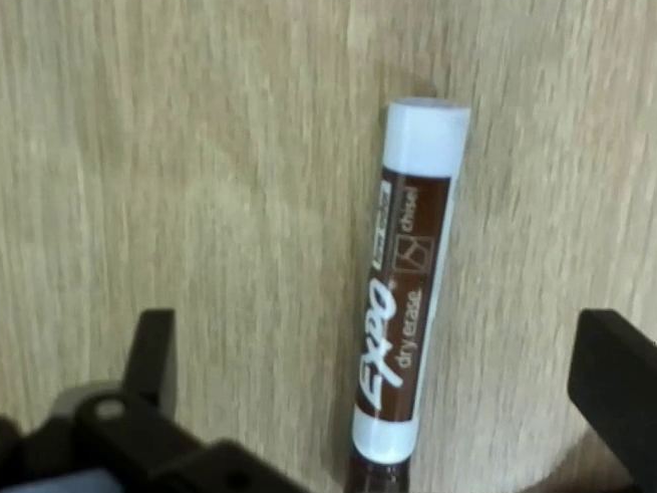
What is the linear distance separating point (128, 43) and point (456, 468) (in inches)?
5.60

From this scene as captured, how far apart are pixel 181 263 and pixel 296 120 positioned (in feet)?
0.152

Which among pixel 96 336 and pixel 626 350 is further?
pixel 96 336

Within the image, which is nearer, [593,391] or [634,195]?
[593,391]

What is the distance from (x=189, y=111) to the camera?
0.173 metres

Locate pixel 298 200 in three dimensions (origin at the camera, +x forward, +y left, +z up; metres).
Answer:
(0.182, 0.008, 0.011)

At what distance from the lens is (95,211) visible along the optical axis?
180mm

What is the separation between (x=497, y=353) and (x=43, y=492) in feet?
0.416

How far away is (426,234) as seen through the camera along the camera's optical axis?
0.167m

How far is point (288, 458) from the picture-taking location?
0.675 ft

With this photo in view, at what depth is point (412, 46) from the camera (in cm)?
17.2

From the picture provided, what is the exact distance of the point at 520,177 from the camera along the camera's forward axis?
18.4 centimetres

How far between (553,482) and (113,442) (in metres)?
0.148

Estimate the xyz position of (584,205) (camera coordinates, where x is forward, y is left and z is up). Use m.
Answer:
(0.187, -0.061, 0.010)

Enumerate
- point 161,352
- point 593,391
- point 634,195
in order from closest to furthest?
point 161,352 < point 593,391 < point 634,195

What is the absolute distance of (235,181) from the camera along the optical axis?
0.179m

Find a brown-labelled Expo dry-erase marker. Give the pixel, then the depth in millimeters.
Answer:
(411, 291), 171 millimeters

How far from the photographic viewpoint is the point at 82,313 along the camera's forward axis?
0.619 feet
